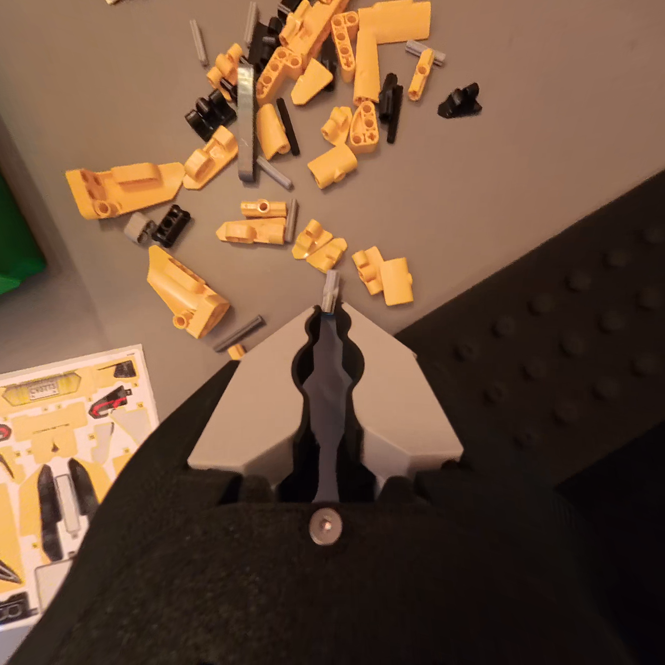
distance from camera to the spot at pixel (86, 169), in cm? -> 15.7 cm
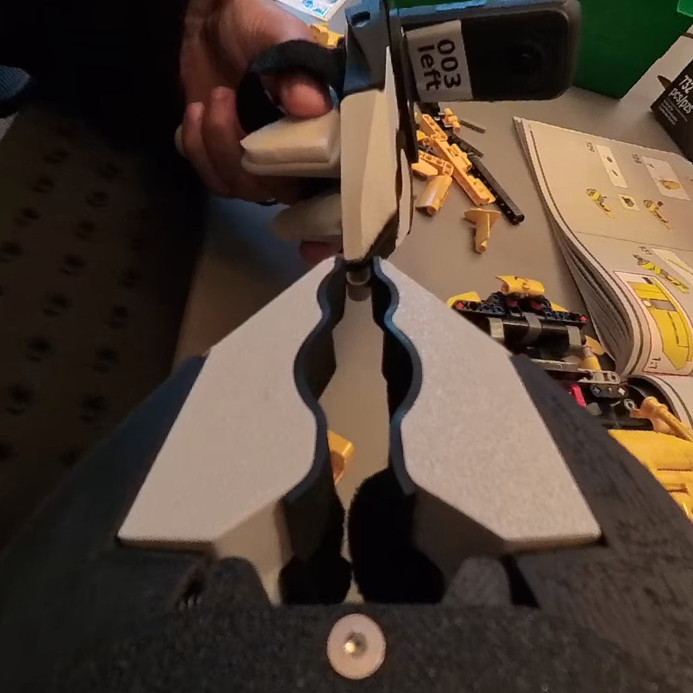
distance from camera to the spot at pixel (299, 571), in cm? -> 19.8 cm
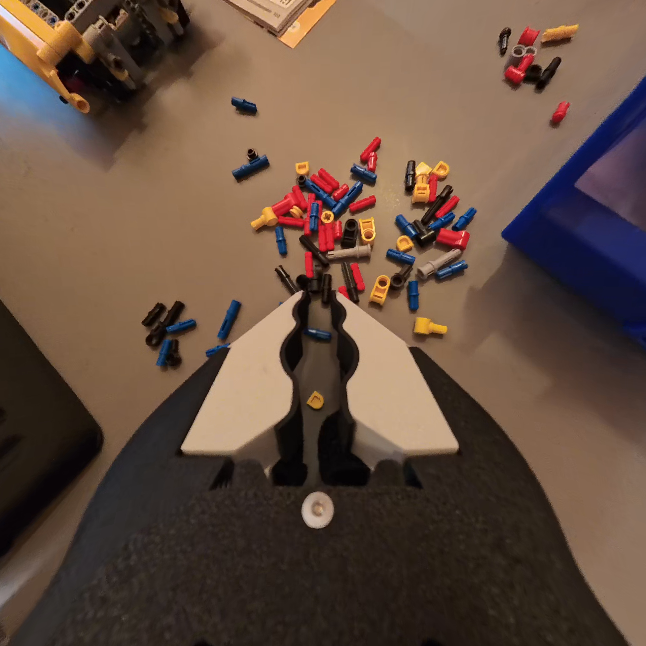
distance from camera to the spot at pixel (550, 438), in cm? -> 13.3 cm
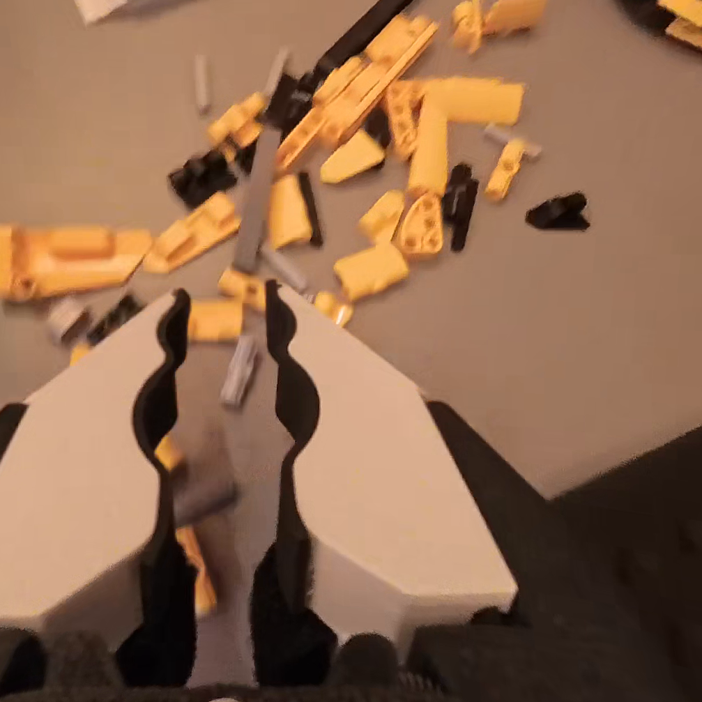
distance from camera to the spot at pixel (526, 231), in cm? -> 23.9 cm
